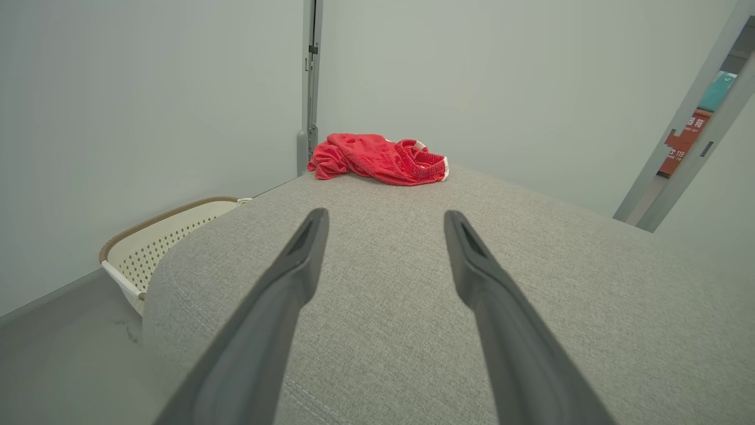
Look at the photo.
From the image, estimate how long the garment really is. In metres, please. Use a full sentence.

The longest visible dimension of the garment is 0.218 meters.

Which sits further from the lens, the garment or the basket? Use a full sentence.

Between the basket and the garment, the greater distance from the camera belongs to the basket.

